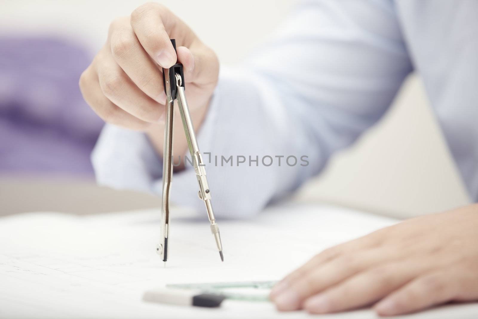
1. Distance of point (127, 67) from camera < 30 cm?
No.
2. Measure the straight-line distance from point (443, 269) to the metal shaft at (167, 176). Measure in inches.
6.9 in.
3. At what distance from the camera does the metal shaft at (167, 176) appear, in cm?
43.7 cm.
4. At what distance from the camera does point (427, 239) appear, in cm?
39.8 cm.
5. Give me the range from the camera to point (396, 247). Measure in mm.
395 mm.
